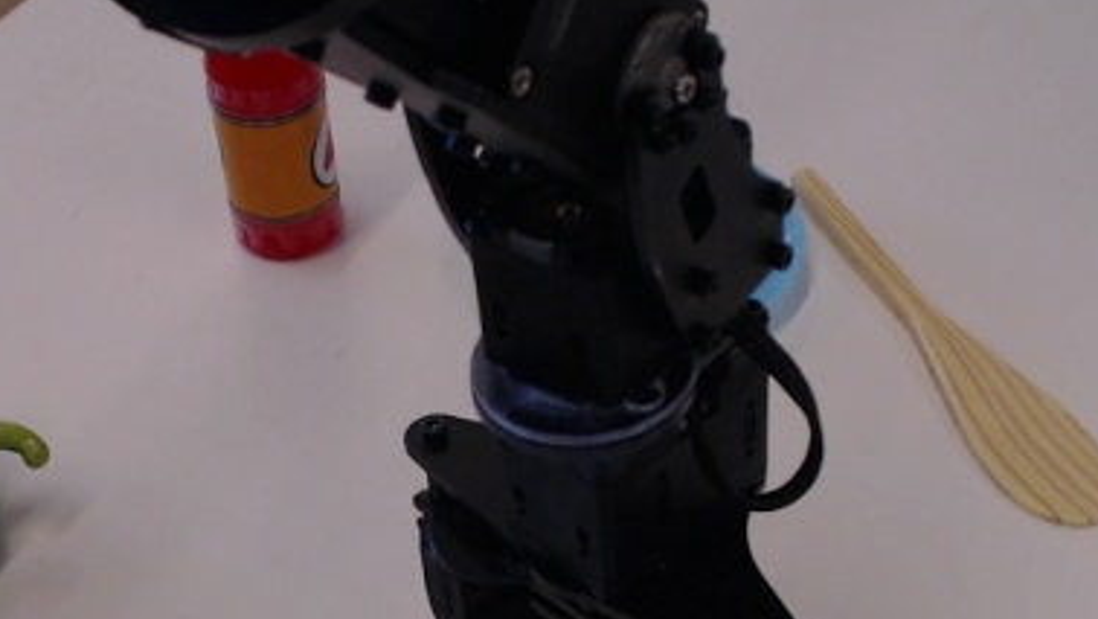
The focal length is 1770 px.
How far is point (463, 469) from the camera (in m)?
0.358
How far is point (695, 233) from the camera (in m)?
0.274
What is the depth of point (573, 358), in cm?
29.1
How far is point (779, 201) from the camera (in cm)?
29.7
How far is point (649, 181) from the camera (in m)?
0.255
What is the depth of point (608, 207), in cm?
28.3
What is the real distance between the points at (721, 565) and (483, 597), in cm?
6.0
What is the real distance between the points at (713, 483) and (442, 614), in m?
0.075
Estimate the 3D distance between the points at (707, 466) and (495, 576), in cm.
6.3
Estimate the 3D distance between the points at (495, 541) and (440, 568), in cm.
1.3
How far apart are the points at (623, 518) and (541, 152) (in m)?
0.093
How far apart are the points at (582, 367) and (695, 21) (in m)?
0.061
